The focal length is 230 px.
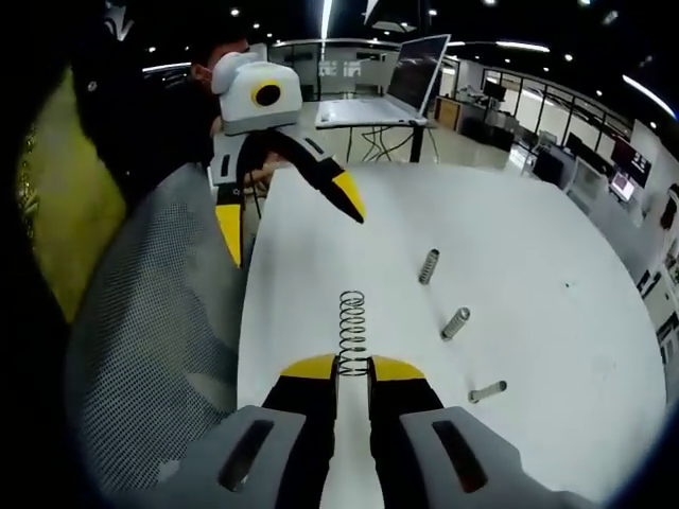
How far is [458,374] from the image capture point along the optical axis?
21.4 cm

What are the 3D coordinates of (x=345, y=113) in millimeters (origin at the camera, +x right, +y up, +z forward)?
(-9, 370, 487)

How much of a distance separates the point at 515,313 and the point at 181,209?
1.616 feet

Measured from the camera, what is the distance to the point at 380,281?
30.7 cm

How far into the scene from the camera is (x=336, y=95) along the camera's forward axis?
481.5 cm

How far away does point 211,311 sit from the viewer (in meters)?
0.248

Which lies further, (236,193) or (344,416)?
(344,416)

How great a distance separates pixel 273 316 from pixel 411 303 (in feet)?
0.582

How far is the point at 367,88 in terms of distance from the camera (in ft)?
14.863

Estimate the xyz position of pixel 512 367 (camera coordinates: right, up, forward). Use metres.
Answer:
(0.213, -0.141, 0.210)

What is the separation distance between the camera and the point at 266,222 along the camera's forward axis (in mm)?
396

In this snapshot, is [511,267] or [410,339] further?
[511,267]

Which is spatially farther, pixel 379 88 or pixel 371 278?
pixel 379 88

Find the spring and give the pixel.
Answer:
(352, 328)

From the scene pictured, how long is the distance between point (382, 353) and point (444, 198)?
0.382 metres

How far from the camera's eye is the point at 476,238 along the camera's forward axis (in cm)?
37.9

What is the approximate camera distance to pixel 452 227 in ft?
1.302

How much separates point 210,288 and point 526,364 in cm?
43.9
